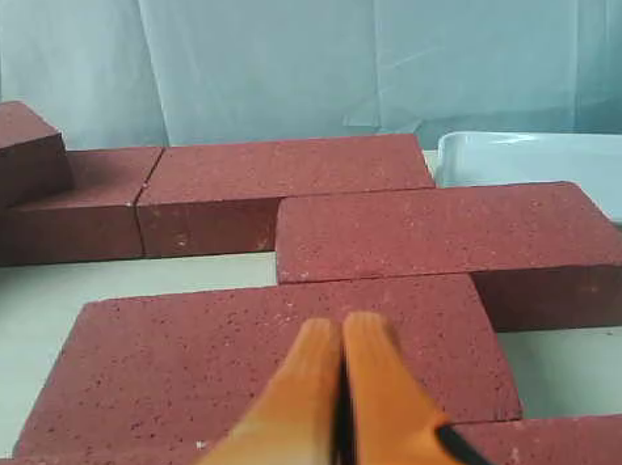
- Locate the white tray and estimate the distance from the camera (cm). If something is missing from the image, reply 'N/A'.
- [587, 174], 61 cm
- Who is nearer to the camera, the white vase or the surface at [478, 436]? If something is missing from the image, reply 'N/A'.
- N/A
